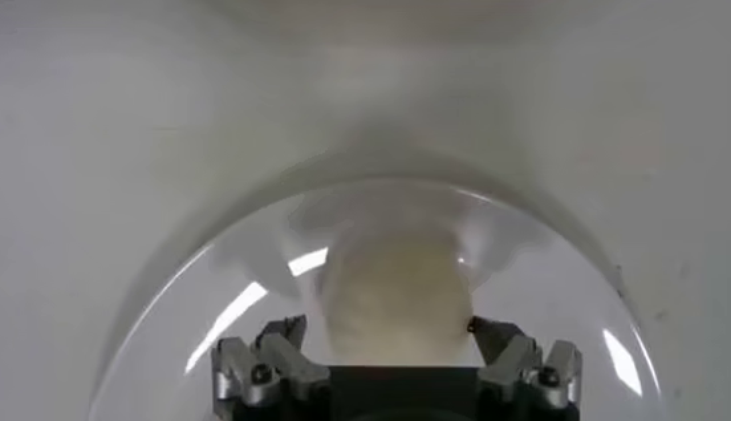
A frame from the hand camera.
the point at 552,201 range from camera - 10.7 inches
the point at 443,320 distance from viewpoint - 9.8 inches
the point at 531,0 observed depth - 11.0 inches
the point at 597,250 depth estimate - 10.7 inches
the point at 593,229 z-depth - 10.7 inches
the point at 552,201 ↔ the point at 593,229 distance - 1.3 inches
